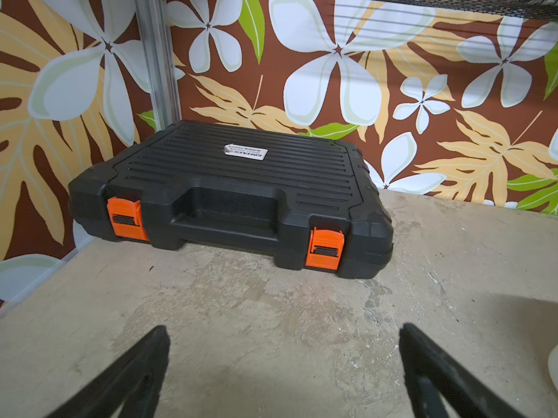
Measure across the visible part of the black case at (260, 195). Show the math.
True size ≈ 34.7 cm
Edges: (87, 168), (389, 216)
Size in pixels = √((389 - 87)² + (216 - 168)²) = 306 px
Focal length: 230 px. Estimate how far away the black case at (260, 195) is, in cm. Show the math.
Distance = focal length · true size / size in pixels = 230 · 34.7 / 306 = 26.1 cm
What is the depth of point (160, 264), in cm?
27.1
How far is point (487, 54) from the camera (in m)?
0.384
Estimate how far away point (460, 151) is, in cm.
46.4
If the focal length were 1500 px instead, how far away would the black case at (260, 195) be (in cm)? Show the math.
Distance = focal length · true size / size in pixels = 1500 · 34.7 / 306 = 170.1 cm
